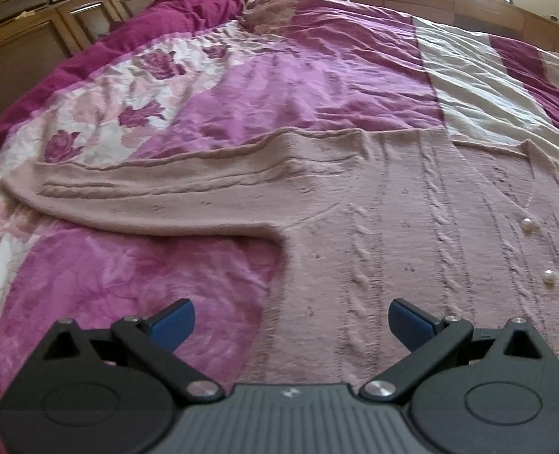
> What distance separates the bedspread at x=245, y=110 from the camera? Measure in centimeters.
44.5 centimeters
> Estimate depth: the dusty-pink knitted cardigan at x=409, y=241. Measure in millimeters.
239 millimeters
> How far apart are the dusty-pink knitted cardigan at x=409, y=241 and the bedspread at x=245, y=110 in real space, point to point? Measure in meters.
0.325 meters
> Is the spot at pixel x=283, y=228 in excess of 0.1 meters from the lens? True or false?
true
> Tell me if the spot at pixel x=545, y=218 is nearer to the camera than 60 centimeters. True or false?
true
